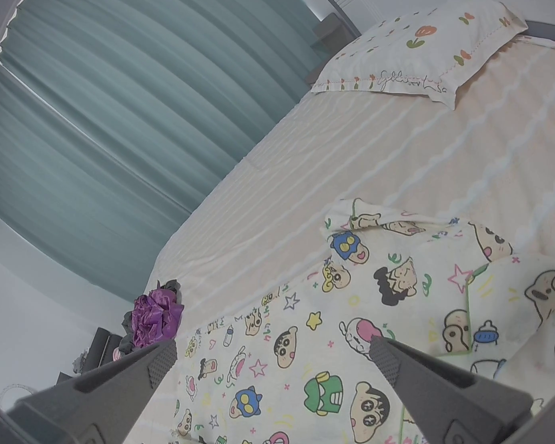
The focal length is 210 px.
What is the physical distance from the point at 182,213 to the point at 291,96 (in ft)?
3.862

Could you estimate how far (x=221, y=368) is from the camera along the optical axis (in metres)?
0.291

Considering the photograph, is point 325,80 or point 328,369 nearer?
point 328,369

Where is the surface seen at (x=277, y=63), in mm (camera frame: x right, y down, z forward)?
(10, -1022, 1162)

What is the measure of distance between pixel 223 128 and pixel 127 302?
2.331m

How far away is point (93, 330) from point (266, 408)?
2.676 meters

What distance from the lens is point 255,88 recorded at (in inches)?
47.97

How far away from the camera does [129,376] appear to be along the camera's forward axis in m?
0.048

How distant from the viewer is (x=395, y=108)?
374mm

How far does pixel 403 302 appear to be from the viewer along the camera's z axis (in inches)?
7.06

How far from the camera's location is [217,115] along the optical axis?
4.154 feet

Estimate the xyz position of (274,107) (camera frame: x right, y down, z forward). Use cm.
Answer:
(-1.6, -76.6, 129.6)

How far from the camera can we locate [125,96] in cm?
106.6

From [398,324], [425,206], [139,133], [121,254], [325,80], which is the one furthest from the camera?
[121,254]

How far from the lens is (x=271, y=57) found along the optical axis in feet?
3.732

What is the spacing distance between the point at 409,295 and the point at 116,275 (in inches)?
98.31

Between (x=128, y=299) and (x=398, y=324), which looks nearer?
(x=398, y=324)

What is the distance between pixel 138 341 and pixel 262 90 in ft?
4.801

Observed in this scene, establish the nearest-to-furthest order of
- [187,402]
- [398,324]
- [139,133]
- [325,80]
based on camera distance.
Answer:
[398,324]
[187,402]
[325,80]
[139,133]

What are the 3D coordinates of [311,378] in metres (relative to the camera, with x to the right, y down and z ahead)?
(0.040, 0.172, 0.191)

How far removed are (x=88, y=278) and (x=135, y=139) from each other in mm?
1803

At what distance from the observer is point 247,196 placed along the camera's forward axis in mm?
694

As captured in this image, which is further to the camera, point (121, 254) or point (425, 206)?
point (121, 254)
